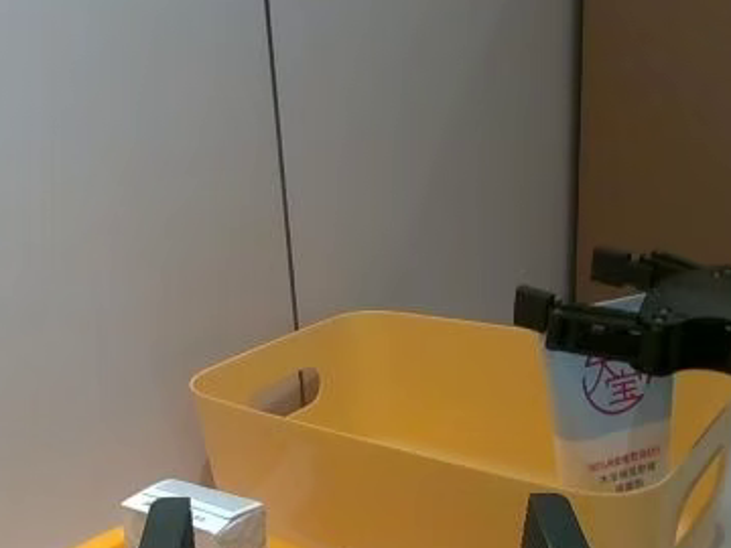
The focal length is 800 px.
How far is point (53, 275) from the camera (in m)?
0.443
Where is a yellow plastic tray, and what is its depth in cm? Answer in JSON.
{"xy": [413, 459], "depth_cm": 39.1}
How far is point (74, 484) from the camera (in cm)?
47.9
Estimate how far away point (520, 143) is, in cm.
79.0
